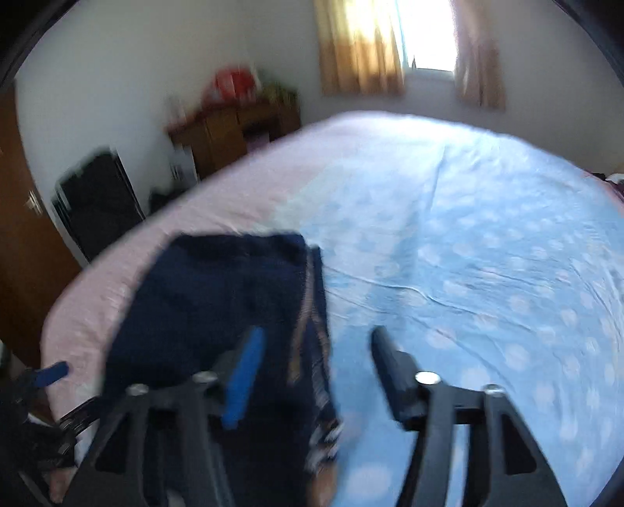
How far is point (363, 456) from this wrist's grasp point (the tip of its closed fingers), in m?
0.11

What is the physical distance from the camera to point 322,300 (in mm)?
246

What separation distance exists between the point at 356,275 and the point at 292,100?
227.1 centimetres

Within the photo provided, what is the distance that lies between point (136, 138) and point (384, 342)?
2362 millimetres

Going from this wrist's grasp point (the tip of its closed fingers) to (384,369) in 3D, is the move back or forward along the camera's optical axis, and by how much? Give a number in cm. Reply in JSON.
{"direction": "back", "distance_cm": 4.5}

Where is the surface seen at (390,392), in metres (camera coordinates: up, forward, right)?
(-0.045, 0.075, 0.027)

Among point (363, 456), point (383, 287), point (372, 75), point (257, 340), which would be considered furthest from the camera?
point (372, 75)

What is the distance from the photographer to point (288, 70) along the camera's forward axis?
1817 millimetres

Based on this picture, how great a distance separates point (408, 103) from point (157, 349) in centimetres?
218.0

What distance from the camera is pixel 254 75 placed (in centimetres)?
178.5

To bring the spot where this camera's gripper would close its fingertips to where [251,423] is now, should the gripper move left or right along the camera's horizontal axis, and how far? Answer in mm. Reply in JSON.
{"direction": "left", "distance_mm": 46}

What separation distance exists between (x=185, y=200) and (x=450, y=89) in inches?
78.45

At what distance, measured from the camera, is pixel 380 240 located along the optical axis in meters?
0.31

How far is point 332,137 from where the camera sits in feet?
2.50

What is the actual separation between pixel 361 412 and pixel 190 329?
171 millimetres

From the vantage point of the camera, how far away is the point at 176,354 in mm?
180

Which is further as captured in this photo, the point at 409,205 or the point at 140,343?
the point at 409,205

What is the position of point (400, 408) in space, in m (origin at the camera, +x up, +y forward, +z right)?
(-0.045, 0.064, 0.027)

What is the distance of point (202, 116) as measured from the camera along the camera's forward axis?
4.905ft

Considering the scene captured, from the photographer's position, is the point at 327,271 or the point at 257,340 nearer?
the point at 257,340

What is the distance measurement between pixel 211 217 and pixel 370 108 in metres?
1.97

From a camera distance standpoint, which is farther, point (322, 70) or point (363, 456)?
point (322, 70)

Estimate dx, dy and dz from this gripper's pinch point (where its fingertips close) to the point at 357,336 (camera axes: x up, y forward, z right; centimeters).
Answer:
(-2.8, 8.6, 3.9)

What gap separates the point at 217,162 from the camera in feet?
5.11

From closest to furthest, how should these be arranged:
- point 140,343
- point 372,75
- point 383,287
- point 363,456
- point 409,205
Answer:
point 363,456 < point 140,343 < point 383,287 < point 409,205 < point 372,75

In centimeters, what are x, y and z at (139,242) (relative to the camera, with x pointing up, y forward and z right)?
(5.3, 41.7, -38.2)

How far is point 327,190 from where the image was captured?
1.444 ft
